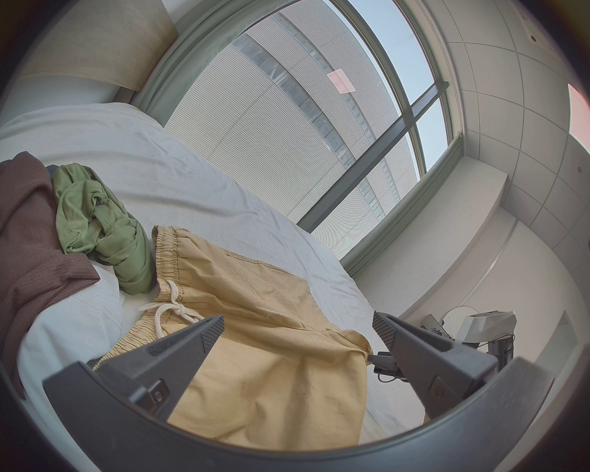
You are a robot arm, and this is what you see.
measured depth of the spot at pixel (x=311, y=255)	3.0 ft.
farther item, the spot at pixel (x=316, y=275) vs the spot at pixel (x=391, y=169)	The spot at pixel (x=391, y=169).
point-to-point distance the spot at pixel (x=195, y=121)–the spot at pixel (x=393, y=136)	5.4 ft.
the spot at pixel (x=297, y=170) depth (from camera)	4.1 ft.
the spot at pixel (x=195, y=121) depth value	2.5 ft.
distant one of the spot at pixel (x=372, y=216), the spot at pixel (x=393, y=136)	The spot at pixel (x=372, y=216).
